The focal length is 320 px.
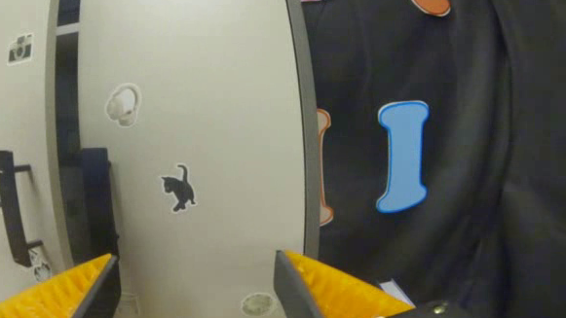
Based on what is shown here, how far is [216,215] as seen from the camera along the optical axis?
1.102 ft

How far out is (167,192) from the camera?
1.075 ft

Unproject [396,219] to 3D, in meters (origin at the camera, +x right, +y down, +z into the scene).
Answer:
(0.316, 0.186, 0.801)

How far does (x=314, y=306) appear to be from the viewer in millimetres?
108

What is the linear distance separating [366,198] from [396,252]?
217mm

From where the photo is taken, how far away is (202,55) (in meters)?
0.315

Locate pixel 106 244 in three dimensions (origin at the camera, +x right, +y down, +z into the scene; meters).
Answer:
(-0.199, 0.122, 0.314)

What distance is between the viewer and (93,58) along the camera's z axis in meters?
0.302

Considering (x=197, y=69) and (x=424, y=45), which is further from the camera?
(x=424, y=45)

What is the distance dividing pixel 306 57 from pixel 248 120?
10.2 centimetres

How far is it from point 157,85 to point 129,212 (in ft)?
0.565

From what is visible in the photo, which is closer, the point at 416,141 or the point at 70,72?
the point at 70,72

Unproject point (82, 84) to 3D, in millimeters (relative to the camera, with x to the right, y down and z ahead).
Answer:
(-235, -100, 304)

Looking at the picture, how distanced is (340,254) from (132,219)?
610 millimetres

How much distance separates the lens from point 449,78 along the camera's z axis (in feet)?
2.483

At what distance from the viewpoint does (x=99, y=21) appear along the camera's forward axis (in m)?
0.296

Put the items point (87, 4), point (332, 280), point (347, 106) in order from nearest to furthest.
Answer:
1. point (332, 280)
2. point (87, 4)
3. point (347, 106)

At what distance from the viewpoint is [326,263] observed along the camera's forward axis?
797 millimetres

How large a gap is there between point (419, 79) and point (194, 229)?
2.278ft

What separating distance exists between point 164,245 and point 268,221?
0.412 ft

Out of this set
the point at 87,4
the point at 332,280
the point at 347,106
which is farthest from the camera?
the point at 347,106

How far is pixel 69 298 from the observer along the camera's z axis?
0.091 m

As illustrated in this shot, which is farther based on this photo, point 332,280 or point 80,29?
point 80,29
